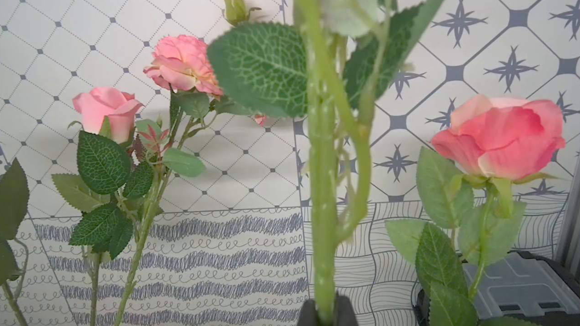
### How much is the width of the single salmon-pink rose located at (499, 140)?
4.9 centimetres or so.

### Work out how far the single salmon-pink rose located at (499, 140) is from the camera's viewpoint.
I'd estimate 19.6 centimetres.

